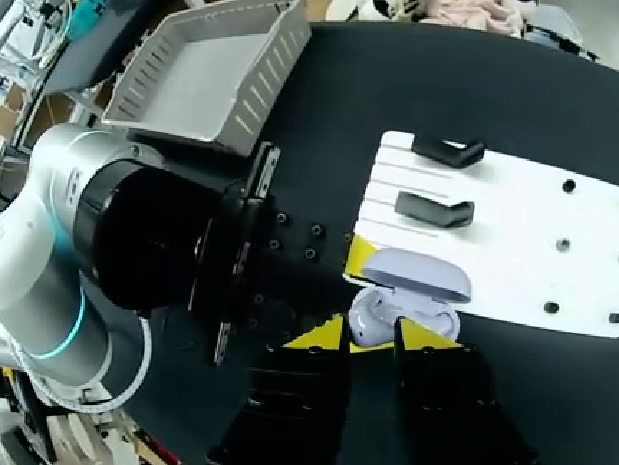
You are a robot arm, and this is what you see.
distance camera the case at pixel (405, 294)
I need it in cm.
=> 11.9 cm
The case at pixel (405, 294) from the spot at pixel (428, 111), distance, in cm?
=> 25.0 cm
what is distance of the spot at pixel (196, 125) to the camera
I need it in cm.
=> 42.5 cm
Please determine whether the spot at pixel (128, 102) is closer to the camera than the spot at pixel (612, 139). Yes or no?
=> no
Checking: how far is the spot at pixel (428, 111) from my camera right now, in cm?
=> 29.1 cm
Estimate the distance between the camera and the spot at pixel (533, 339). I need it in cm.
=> 21.2 cm
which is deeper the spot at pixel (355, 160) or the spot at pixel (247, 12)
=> the spot at pixel (247, 12)
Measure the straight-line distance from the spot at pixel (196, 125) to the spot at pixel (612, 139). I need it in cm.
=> 56.6 cm
